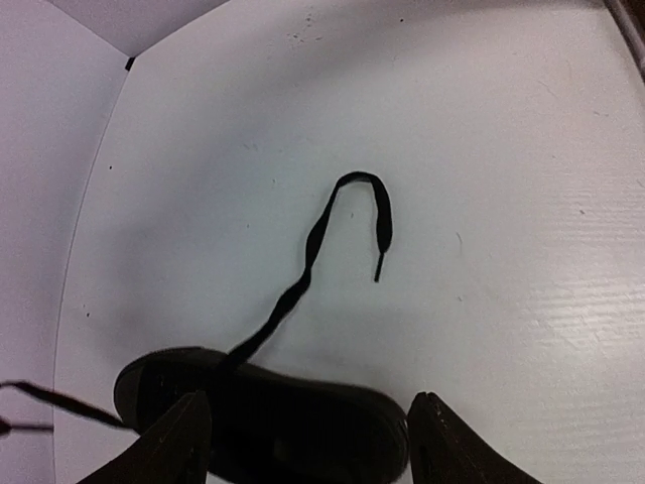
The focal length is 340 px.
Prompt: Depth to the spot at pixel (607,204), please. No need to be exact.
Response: Maybe 6 inches.

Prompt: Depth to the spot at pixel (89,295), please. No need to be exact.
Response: Maybe 15 inches.

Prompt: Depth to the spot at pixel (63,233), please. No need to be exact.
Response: Maybe 19 inches.

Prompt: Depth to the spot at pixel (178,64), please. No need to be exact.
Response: Maybe 17 inches.

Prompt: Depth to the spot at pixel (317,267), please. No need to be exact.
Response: Maybe 9 inches.

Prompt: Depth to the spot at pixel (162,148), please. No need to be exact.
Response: Maybe 15 inches.

